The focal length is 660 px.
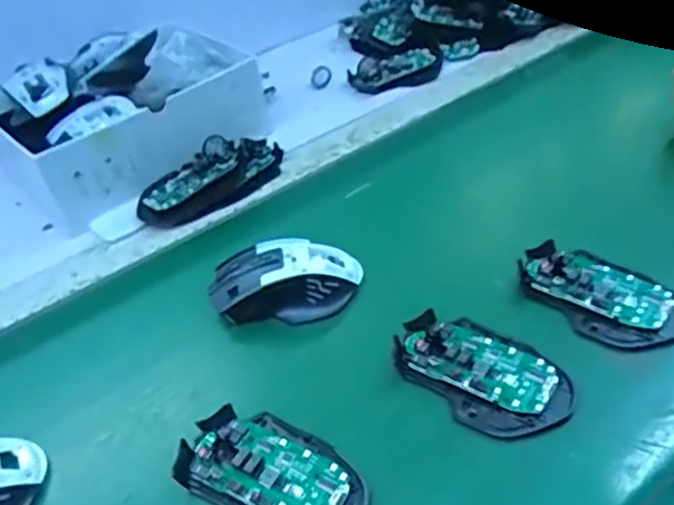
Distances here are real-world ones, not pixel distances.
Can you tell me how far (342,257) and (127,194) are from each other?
0.238 m

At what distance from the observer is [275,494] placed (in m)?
0.373

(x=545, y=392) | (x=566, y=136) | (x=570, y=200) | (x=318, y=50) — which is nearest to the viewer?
(x=545, y=392)

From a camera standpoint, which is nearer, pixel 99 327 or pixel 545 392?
pixel 545 392

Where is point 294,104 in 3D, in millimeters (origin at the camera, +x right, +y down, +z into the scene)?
(-49, -169, 747)

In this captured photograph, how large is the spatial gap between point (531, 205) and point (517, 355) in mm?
198

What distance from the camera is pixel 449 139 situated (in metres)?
0.664

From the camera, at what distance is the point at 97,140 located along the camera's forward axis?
58.5 cm

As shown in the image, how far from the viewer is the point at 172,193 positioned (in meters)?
0.602

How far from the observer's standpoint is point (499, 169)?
0.623m

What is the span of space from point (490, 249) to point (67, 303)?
353 mm

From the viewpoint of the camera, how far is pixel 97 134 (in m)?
0.584

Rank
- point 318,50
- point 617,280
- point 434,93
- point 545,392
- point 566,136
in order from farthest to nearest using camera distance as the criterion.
point 318,50
point 434,93
point 566,136
point 617,280
point 545,392

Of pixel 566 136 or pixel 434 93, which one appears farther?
pixel 434 93

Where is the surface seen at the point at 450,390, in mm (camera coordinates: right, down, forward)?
(72, 88, 417)

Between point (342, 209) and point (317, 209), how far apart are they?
2.2cm

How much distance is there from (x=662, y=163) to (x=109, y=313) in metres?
0.500

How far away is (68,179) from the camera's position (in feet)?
1.901

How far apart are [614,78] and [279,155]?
37.6cm

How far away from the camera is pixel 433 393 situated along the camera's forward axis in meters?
0.423

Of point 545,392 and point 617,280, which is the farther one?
point 617,280

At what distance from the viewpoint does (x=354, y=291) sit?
0.496 meters

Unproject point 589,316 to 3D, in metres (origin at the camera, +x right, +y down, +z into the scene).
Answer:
(0.174, 0.044, 0.450)
